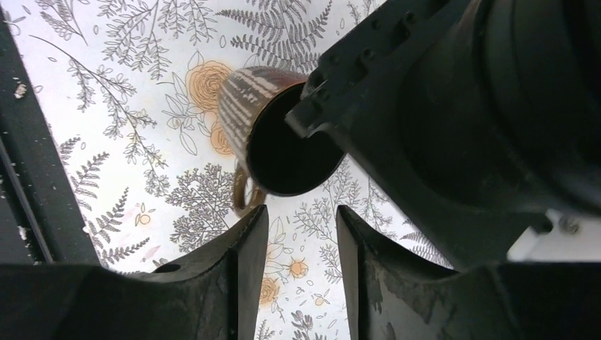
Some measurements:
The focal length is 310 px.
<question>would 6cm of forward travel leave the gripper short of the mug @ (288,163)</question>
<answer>No.</answer>
